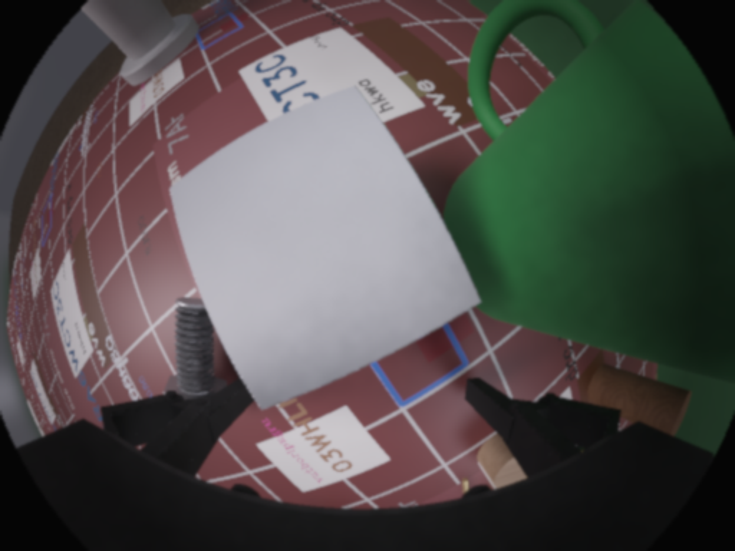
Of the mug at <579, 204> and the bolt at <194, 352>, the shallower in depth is the mug.
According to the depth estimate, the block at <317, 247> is 0.05 metres from the camera.
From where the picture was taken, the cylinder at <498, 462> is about 0.09 metres away.
